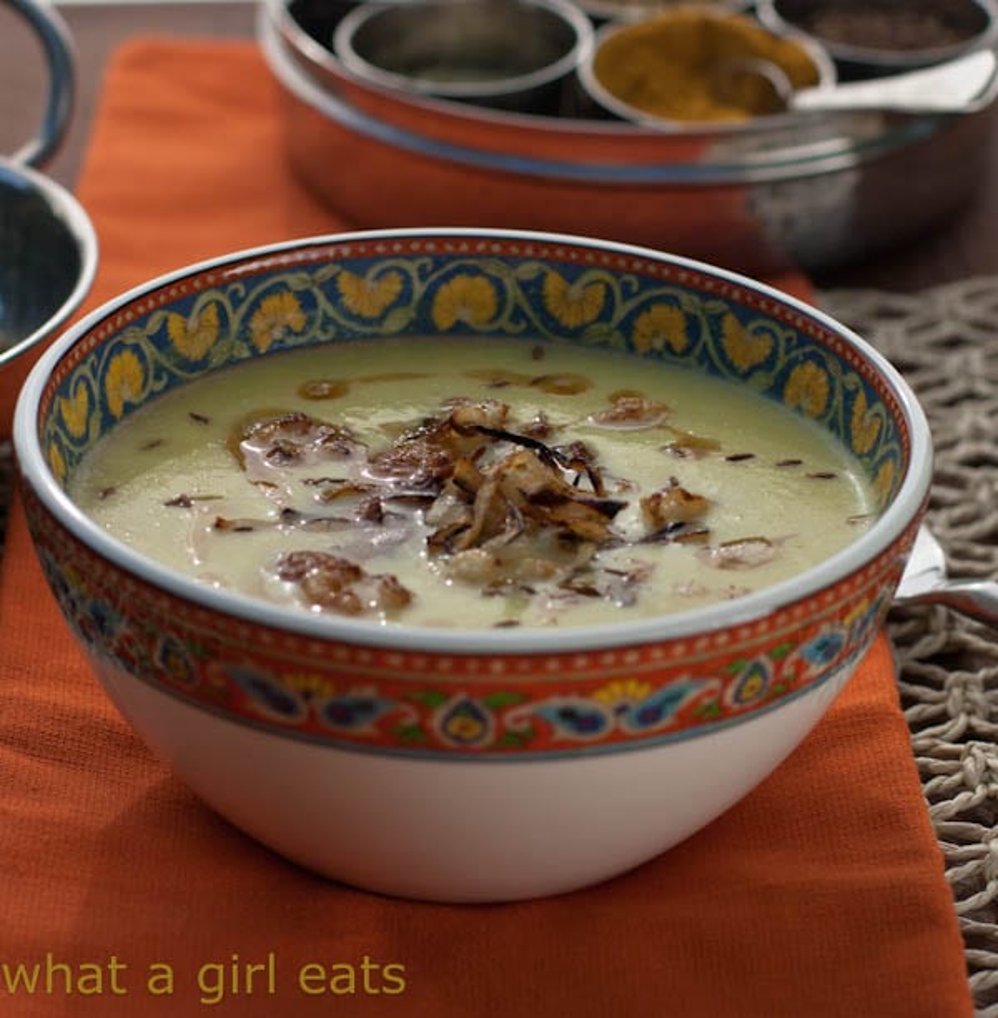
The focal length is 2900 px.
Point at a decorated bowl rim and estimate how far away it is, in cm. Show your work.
Position in the image: (479, 641)
Edges: (20, 454), (925, 501)
Size in pixels = √((925 − 20)² + (501 − 454)²) = 906 px
Real size ≈ 14.7 cm
Depth = focal length × real size ÷ size in pixels = 2900 × 14.7 ÷ 906 = 47.1 cm
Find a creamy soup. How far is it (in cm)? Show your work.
Position in the image: (471, 484)
Edges: (79, 471), (870, 498)
Size in pixels = √((870 − 79)² + (498 − 471)²) = 791 px
Real size ≈ 14.9 cm
Depth = focal length × real size ÷ size in pixels = 2900 × 14.9 ÷ 791 = 54.6 cm
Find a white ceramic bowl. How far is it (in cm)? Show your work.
Position in the image: (454, 696)
Edges: (42, 563), (880, 609)
Size in pixels = √((880 − 42)² + (609 − 563)²) = 839 px
Real size ≈ 14.0 cm
Depth = focal length × real size ÷ size in pixels = 2900 × 14.0 ÷ 839 = 48.4 cm
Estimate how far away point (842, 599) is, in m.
0.480
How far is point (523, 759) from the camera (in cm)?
46.9
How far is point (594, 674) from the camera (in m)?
0.459
